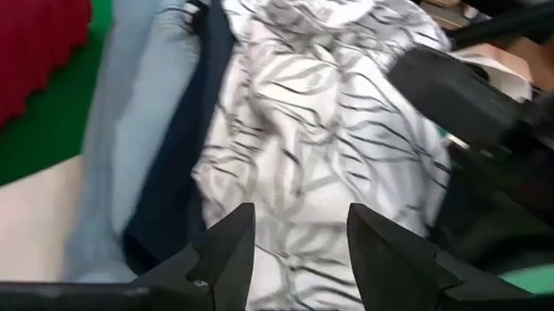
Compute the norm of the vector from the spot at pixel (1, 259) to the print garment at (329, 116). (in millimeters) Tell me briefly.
Around 195 mm.
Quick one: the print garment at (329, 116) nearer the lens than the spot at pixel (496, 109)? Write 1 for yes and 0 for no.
0
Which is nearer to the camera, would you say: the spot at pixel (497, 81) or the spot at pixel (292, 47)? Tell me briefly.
That's the spot at pixel (292, 47).
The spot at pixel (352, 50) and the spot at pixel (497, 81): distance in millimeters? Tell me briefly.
My estimate is 282 mm.
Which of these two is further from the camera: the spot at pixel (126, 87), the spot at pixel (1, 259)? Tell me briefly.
The spot at pixel (126, 87) lies farther out.
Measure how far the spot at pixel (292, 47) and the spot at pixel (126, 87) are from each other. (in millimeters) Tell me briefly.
Somewhere around 130 mm.
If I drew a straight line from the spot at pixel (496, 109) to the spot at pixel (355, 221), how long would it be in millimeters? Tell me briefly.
Somewhere around 71 mm.
